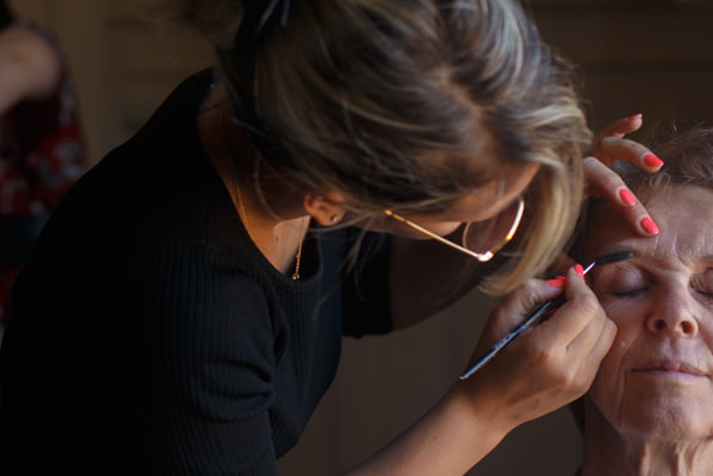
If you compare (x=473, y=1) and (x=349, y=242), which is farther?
(x=349, y=242)

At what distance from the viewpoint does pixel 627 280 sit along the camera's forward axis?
1330mm

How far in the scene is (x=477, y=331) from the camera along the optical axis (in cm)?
316

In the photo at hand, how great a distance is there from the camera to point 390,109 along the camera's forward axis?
0.91m

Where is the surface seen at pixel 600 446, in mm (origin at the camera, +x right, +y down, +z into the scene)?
(243, 208, 1355)

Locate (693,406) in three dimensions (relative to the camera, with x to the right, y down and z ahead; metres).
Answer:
(0.32, 0.16, 1.28)

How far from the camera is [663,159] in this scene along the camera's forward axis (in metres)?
1.37

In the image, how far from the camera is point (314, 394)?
1277 mm

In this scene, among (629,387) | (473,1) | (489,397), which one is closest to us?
(473,1)

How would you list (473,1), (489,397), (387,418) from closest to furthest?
(473,1) → (489,397) → (387,418)

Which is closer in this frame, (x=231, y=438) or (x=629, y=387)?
(x=231, y=438)

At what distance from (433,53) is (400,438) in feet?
1.16

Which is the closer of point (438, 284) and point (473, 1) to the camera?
point (473, 1)

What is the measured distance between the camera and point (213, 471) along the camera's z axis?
3.24ft

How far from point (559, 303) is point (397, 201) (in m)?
0.30

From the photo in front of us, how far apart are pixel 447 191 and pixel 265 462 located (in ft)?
0.85

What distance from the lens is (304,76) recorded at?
3.03ft

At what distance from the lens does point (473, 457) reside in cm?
111

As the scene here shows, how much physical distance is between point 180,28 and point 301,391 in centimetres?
36

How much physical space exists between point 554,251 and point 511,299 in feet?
0.28

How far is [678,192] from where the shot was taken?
4.42 ft

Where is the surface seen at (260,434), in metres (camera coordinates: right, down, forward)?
(-0.07, 0.15, 1.03)

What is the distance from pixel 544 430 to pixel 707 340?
1.89 m
